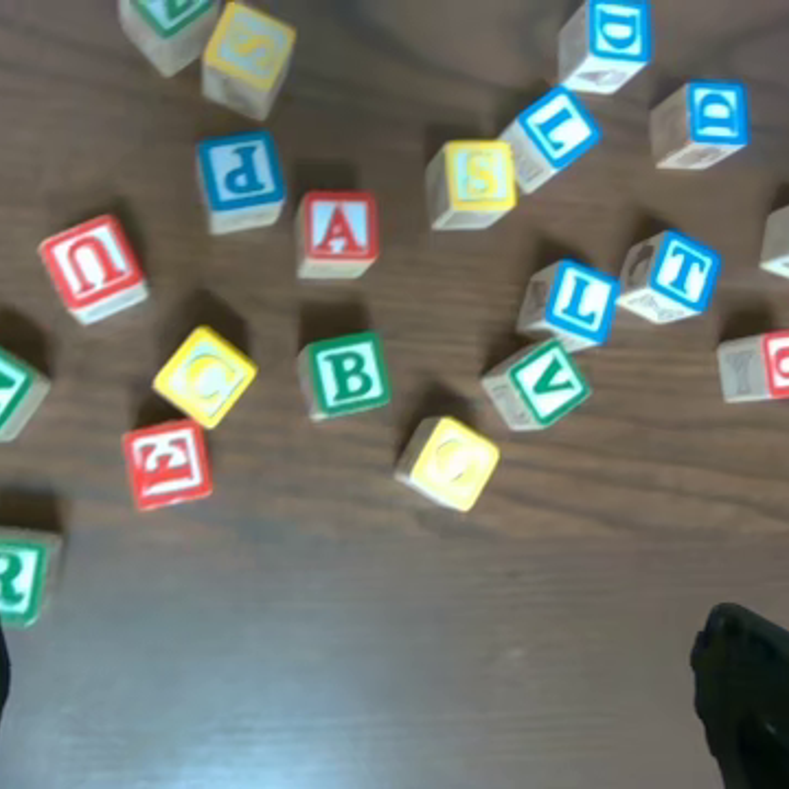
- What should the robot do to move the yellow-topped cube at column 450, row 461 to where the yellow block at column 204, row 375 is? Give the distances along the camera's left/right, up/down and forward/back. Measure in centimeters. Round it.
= left 10, up 3 and back 2
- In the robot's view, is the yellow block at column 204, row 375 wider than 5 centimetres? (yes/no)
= No
